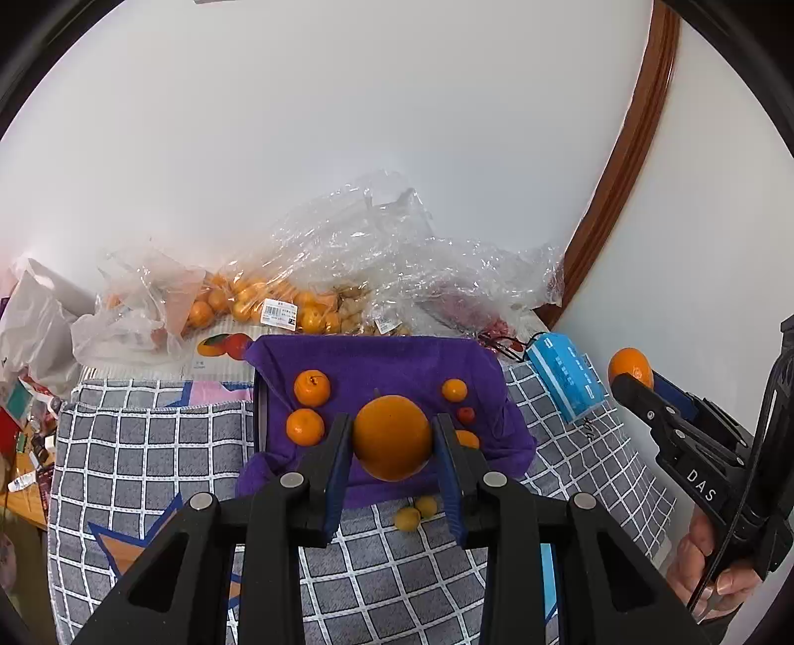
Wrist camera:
Would the small red tomato at column 467, row 415 need a longer hook than the smooth round orange mandarin at column 392, row 439 to pull it in to the camera?
yes

In a depth image where larger numbers mean farther from the camera, which would have the smaller value, the smooth round orange mandarin at column 392, row 439 or the small red tomato at column 467, row 415?
the smooth round orange mandarin

